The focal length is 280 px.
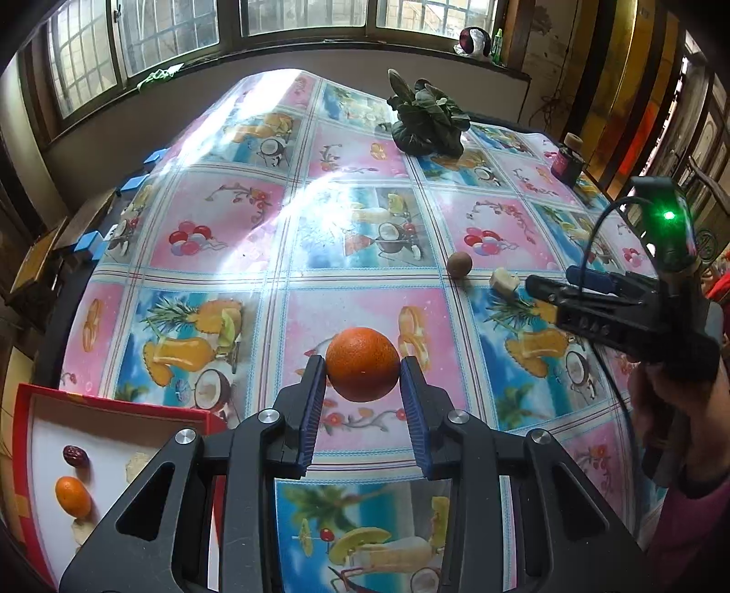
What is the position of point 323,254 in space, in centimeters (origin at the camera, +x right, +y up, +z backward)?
(-3.4, 3.8, -24.6)

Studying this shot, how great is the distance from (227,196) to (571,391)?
1.253 feet

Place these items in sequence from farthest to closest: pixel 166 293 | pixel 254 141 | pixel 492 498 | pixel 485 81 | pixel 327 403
pixel 485 81
pixel 254 141
pixel 166 293
pixel 327 403
pixel 492 498

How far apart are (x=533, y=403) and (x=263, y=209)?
1.020ft

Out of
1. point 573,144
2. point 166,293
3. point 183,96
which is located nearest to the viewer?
point 166,293

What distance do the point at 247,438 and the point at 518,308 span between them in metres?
0.235

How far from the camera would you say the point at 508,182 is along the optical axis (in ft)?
1.135

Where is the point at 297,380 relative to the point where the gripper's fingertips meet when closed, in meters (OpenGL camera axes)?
(-0.043, -0.021, -0.052)

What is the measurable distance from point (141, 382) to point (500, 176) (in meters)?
0.495

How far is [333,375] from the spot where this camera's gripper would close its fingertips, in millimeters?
22

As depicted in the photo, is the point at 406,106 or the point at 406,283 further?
the point at 406,106

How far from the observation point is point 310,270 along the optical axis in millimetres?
236

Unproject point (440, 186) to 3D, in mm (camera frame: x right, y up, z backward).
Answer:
(99, 138, -320)

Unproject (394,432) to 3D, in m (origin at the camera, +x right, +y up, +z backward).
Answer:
(0.021, -0.086, -0.165)

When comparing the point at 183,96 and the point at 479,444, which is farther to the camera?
the point at 183,96

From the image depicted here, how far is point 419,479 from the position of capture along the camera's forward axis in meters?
0.147

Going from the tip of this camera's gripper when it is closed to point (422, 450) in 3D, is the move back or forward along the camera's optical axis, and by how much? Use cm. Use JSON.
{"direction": "back", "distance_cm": 5.9}

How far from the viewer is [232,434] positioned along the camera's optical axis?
69 millimetres

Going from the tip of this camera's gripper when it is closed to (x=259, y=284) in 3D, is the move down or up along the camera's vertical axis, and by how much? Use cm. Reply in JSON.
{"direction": "up", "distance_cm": 4.6}

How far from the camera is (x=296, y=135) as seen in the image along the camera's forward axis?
0.331 meters

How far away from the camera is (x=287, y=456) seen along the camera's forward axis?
6.5 centimetres

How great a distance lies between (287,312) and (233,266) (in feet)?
0.246

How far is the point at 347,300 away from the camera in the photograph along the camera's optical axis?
0.221 metres

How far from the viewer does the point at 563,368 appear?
19.1cm

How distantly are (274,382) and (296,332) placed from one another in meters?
0.041

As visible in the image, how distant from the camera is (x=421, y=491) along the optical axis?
14.2 cm

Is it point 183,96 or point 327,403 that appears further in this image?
point 183,96
